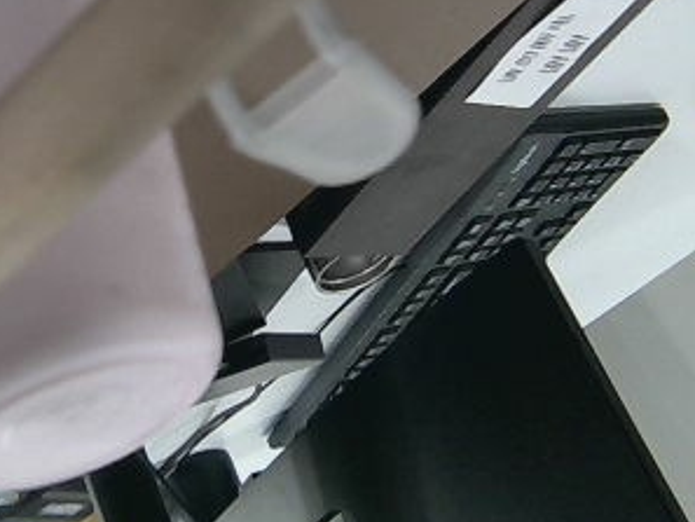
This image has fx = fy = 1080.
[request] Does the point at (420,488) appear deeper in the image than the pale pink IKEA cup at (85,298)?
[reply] yes
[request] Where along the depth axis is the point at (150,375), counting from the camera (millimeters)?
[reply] 176 millimeters
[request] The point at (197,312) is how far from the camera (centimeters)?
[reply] 17.7 centimeters
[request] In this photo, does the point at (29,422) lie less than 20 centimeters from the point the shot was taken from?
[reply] yes
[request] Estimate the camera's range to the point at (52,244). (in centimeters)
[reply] 16.4 centimeters
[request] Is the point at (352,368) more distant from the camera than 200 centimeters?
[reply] no
